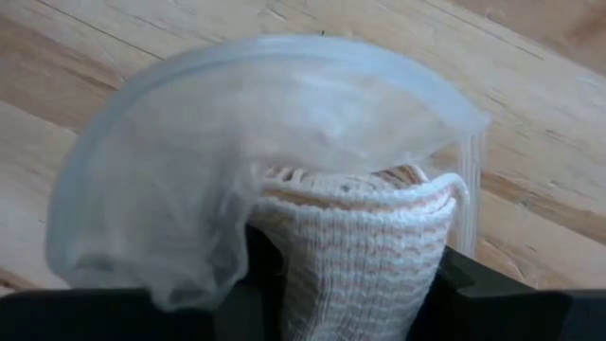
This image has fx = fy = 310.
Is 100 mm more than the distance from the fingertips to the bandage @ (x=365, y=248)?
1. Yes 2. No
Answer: 1
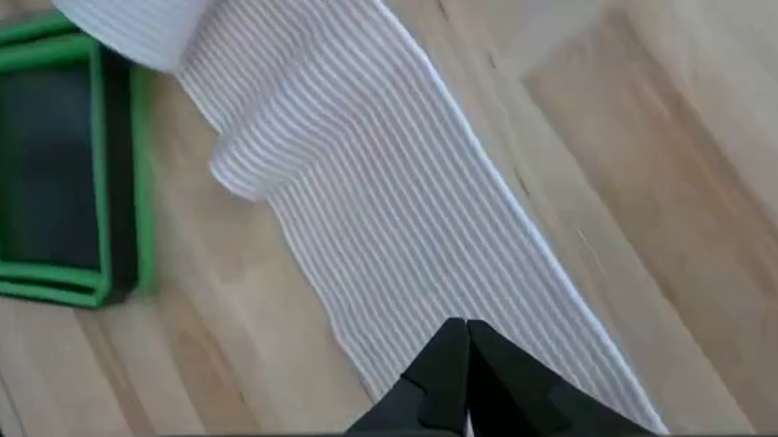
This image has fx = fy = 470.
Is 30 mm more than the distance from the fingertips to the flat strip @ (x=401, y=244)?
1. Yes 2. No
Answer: 2
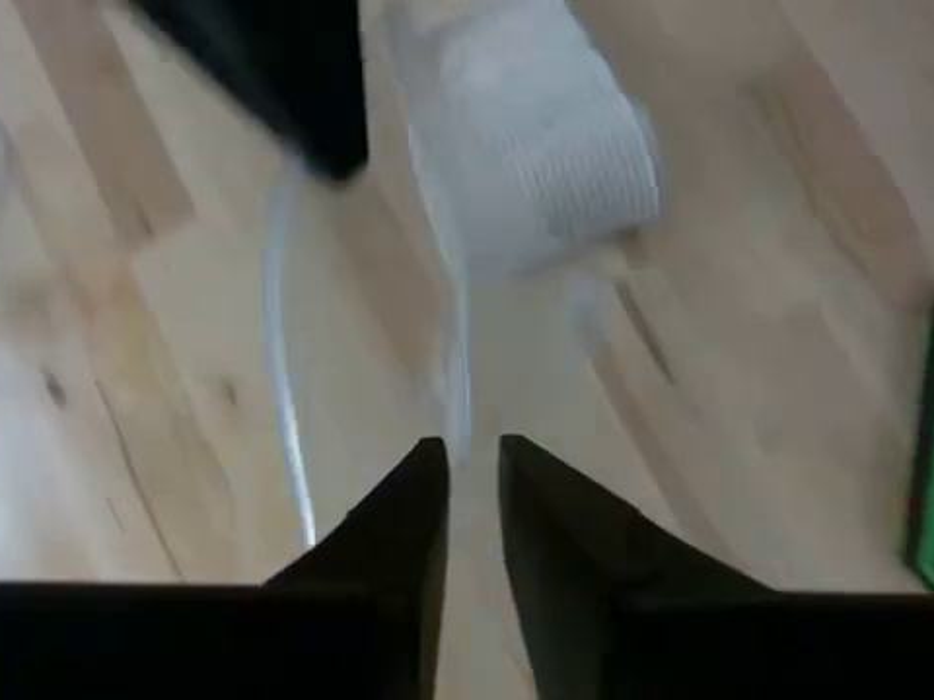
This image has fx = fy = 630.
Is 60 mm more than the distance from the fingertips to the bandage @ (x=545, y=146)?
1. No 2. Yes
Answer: 1
